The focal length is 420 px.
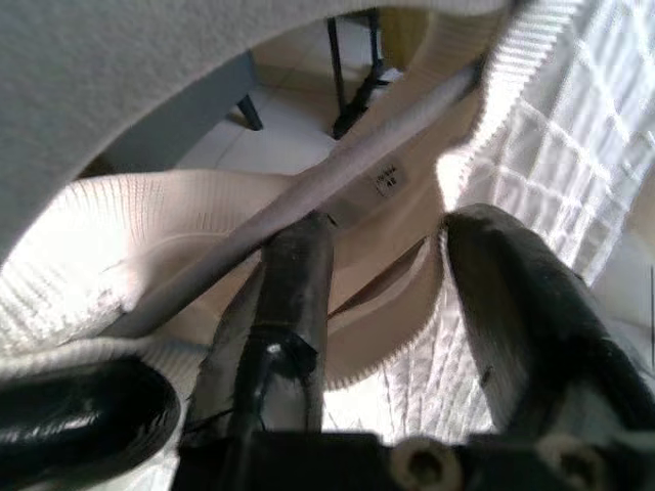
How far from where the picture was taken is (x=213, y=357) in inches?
2.43

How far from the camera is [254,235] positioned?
8.2cm

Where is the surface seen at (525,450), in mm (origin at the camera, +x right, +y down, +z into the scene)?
(22, 24, 47)

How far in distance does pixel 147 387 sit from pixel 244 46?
0.066 m

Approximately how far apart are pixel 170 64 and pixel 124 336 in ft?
0.166

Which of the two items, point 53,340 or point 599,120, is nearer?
point 53,340

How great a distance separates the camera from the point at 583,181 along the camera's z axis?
140 millimetres

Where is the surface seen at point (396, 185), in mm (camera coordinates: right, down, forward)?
(18, -14, 108)

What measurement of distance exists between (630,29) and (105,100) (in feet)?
0.418

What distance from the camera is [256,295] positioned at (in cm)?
6.6

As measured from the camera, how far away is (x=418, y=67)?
105 millimetres

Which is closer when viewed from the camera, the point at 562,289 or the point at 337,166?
the point at 562,289

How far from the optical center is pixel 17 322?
0.081 metres

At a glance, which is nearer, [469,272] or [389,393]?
[469,272]

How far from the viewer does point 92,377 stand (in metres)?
0.074

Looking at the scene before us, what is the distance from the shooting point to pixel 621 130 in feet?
0.454

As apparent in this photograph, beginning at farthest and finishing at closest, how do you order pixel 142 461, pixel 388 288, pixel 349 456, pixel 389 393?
pixel 389 393
pixel 388 288
pixel 142 461
pixel 349 456

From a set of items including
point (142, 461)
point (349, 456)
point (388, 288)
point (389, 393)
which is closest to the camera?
point (349, 456)

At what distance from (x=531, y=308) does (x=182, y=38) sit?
7.1cm

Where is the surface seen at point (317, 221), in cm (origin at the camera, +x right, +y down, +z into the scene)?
(-0.2, -0.4, 8.7)

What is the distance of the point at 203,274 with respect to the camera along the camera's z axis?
80mm

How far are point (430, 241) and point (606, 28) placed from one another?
68mm
